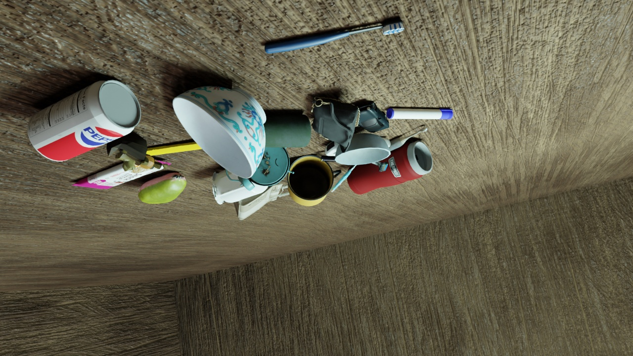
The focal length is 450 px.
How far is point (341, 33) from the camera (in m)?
0.534
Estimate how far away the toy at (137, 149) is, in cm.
72.8
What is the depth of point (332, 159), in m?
0.970
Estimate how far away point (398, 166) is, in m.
1.039
